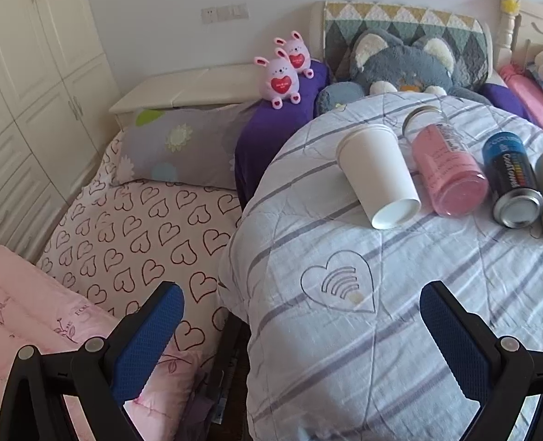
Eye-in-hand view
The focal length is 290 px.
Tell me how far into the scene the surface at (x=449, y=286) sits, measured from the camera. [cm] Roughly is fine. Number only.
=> 22
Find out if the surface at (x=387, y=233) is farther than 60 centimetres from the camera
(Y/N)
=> N
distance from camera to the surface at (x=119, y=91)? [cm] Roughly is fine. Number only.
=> 165
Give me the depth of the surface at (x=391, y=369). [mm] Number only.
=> 186
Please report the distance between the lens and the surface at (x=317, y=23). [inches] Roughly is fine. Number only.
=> 35
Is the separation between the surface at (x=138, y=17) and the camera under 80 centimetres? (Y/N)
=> N
